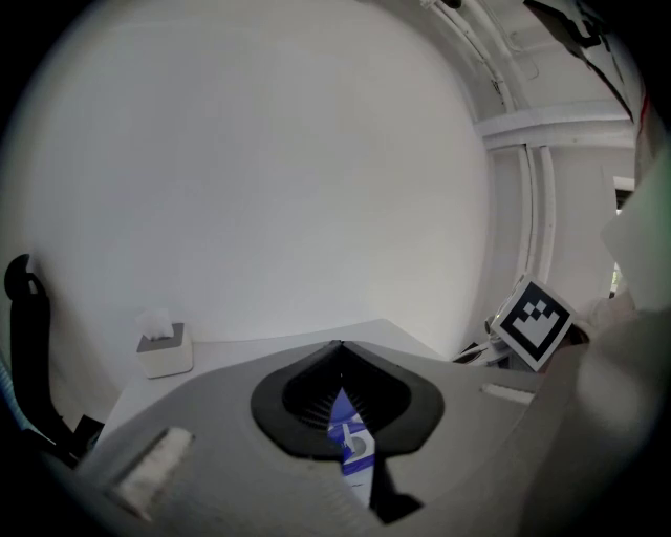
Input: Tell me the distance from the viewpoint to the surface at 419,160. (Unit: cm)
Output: The depth is 53 cm.
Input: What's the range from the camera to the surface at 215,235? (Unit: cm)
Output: Close to 32 cm.
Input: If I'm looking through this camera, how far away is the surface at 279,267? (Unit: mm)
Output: The camera is 400 mm from the surface at 279,267.
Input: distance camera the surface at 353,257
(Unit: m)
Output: 0.49 m or so.
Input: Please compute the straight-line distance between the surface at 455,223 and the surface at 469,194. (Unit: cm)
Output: Somewhere around 27 cm.
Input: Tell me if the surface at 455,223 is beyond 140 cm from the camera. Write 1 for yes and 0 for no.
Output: 0
